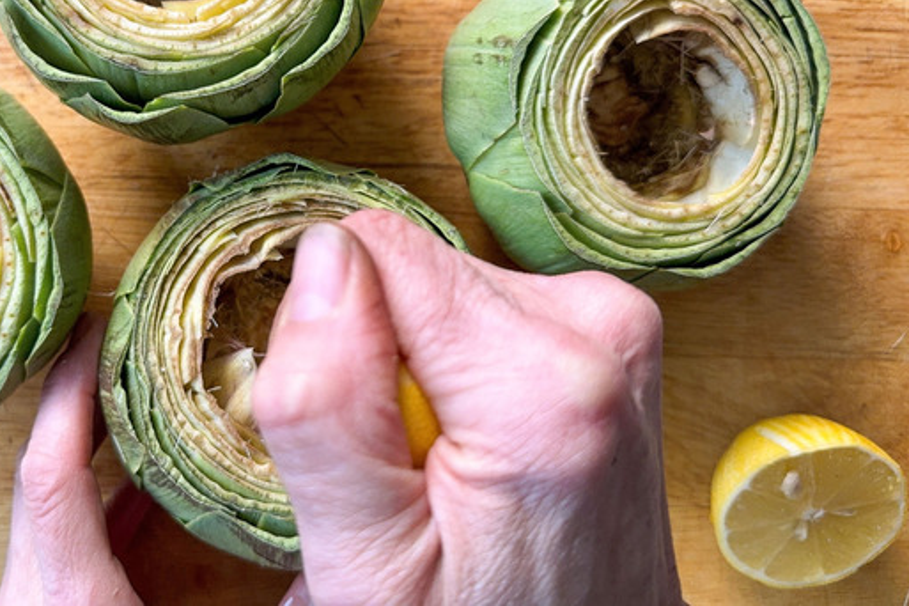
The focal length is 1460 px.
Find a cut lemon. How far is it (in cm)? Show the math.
Pixel: (805, 502)
Opposite edges: (709, 507), (904, 495)
Size in the image = √((904 - 709)² + (507 - 495)²) = 195 px
Physical size ≈ 5.3 cm
Depth = focal length × physical size / size in the image = 1460 × 5.3 / 195 = 39.7 cm
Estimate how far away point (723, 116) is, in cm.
37.9
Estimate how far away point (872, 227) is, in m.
0.425
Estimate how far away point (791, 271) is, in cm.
42.5
